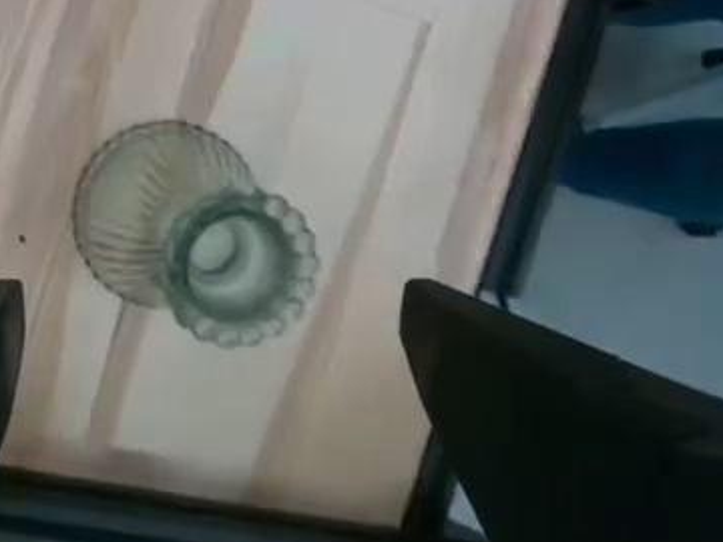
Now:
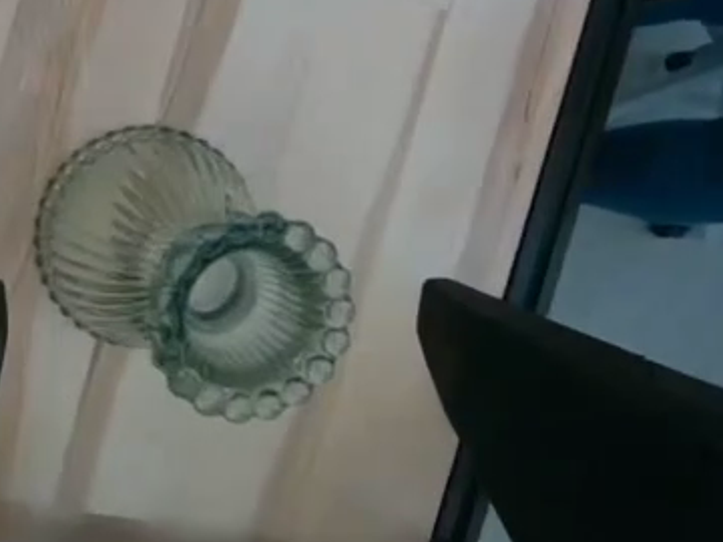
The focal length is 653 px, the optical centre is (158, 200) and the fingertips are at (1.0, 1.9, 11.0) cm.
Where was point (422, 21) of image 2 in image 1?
[407, 32]
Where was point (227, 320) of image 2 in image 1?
[225, 275]
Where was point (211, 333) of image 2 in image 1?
[211, 283]
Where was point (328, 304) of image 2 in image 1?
[298, 259]
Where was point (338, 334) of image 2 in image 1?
[305, 283]
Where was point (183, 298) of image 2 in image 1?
[186, 251]
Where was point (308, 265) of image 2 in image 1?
[283, 229]
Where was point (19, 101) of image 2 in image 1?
[60, 100]
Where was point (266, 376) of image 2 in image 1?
[250, 312]
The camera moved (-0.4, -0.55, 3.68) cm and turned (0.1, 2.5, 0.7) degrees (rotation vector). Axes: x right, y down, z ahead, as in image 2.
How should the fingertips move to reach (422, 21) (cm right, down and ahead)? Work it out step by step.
In image 1: (407, 32)
Lens distortion: small
With the camera's turn undone = (407, 32) rotated by (-0.1, -2.5, -0.7) degrees = (373, 33)
Parallax in x = 373 - 422 = -49 px
Pixels from centre = 373 - 158 = 215 px
Depth = (focal length * move right - pixels from centre * move ahead) / parallax = (653 * (-0.4) - 215 * 3.68) / (-49) = (-261.2 - 791.2) / (-49) = -1052.4 / (-49) = 21.5 cm
Right of the camera = (x - centre x) * depth / focal length = (422 - 158) * 21.5 / 653 = 8.7 cm
Down from the camera = (y - centre y) * depth / focal length = (21 - 200) * 21.5 / 653 = -5.9 cm
From the fingertips = (right, down, depth) - fingertips = (8.7, -5.9, 21.5) - (1.0, 1.9, 11.0) = (7.7, -7.8, 10.5) cm
Would closing now pinch that exact spot? no
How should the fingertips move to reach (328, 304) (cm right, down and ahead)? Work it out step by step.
In image 1: (298, 259)
Lens distortion: small
With the camera's turn undone = (298, 259) rotated by (-0.1, -2.5, -0.7) degrees = (269, 258)
Parallax in x = 269 - 328 = -59 px
Pixels from centre = 269 - 158 = 111 px
Depth = (focal length * move right - pixels from centre * move ahead) / parallax = (653 * (-0.4) - 111 * 3.68) / (-59) = (-261.2 - 408.48) / (-59) = -669.68 / (-59) = 11.4 cm
Right of the camera = (x - centre x) * depth / focal length = (328 - 158) * 11.4 / 653 = 3.0 cm
Down from the camera = (y - centre y) * depth / focal length = (304 - 200) * 11.4 / 653 = 1.8 cm
From the fingertips = (right, down, depth) - fingertips = (3.0, 1.8, 11.4) - (1.0, 1.9, 11.0) = (2.0, -0.1, 0.4) cm
Would closing now pinch that exact spot? yes
